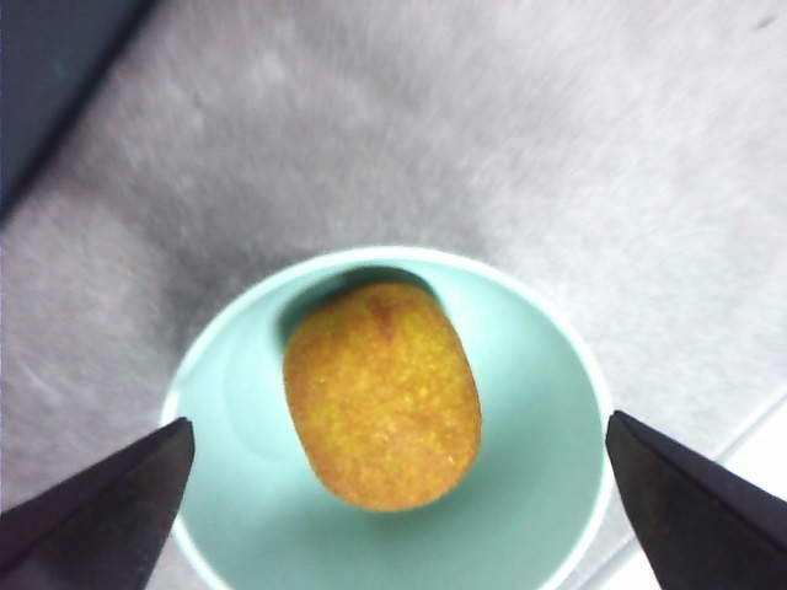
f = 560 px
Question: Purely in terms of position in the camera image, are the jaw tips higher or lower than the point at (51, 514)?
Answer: Higher

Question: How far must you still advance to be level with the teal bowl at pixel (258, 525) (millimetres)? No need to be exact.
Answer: Around 37 mm

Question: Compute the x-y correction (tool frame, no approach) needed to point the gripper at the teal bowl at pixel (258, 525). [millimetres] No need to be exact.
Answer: 47 mm left; 60 mm down

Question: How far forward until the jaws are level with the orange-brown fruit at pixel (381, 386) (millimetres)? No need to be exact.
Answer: Around 32 mm

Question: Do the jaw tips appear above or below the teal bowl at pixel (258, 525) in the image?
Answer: Above

